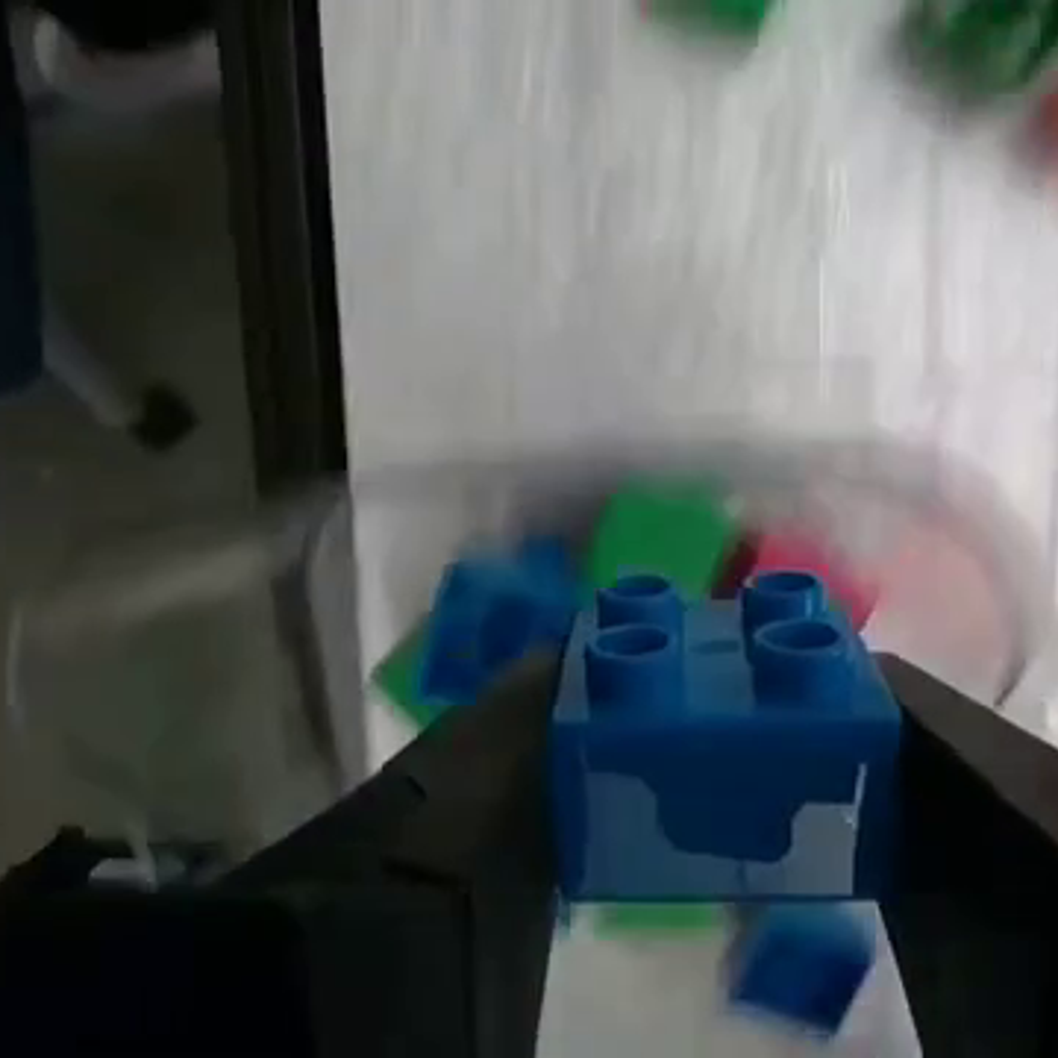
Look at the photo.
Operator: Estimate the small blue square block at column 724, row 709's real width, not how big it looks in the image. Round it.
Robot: 3 centimetres
